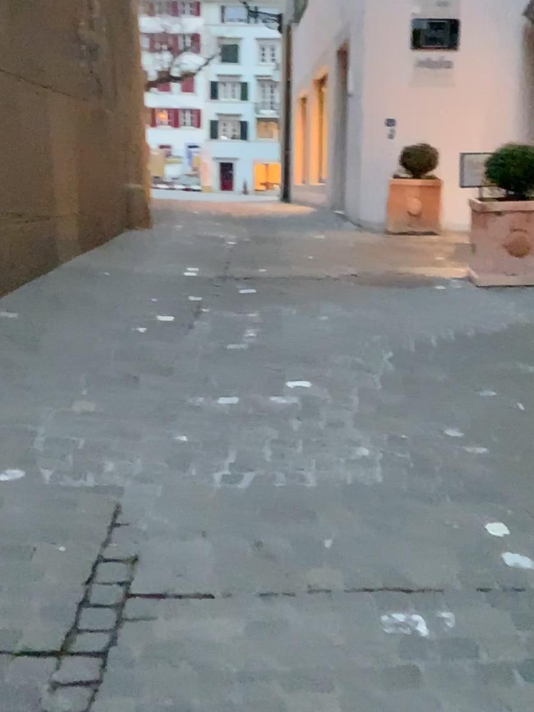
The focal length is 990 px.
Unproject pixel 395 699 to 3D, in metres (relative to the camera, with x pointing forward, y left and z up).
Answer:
(2.01, -0.26, -0.70)

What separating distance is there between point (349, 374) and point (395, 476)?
122 centimetres

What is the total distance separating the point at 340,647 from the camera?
7.26ft

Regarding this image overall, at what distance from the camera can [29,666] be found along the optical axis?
7.09 feet

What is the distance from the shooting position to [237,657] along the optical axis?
2191 mm

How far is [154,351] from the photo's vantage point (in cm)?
482

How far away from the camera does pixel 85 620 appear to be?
2357 millimetres

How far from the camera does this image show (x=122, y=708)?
202 centimetres

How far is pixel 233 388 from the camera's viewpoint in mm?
4197

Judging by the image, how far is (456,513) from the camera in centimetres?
292

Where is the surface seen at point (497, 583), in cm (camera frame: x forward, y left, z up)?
(249, -59, -58)

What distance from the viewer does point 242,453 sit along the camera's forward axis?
11.3 feet

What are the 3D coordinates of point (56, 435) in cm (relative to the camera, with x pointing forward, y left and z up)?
(360, 75, -28)
